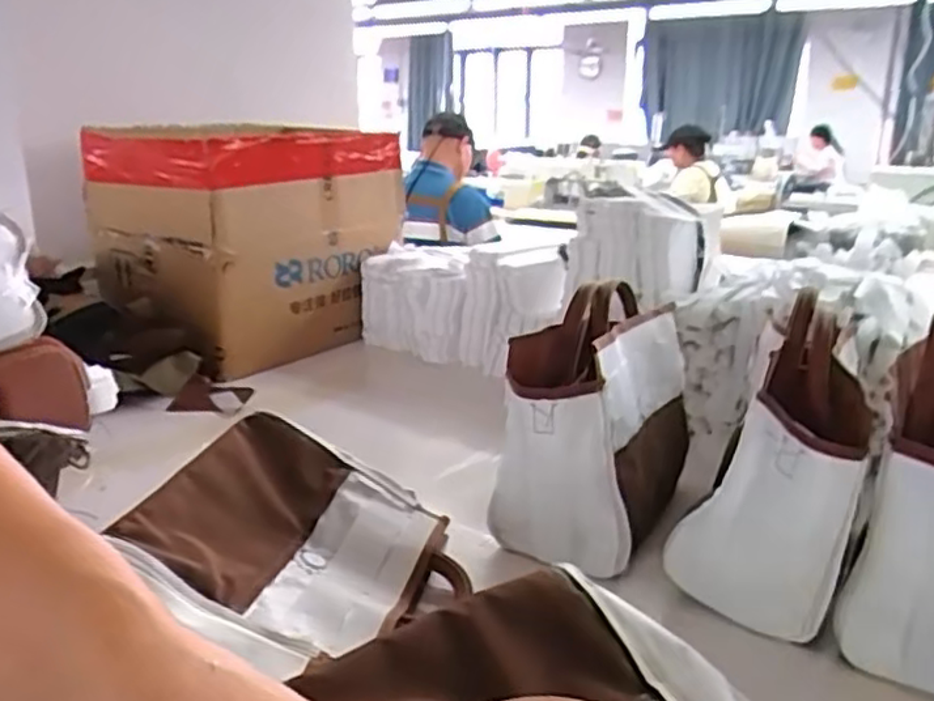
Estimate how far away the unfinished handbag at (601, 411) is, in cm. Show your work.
Edges: (623, 281), (586, 574)
Actual size ~ 28.4 cm
Size in the image = sqrt((623 - 586)**2 + (574 - 281)**2) = 295 px
Focal length ~ 780 px
Distance = focal length * actual size / size in the image = 780 * 28.4 / 295 = 75.1 cm
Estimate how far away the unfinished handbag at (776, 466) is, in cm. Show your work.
Edges: (834, 315), (686, 594)
Actual size ~ 25.0 cm
Size in the image = sqrt((834 - 686)**2 + (594 - 315)**2) = 316 px
Distance = focal length * actual size / size in the image = 780 * 25.0 / 316 = 61.7 cm
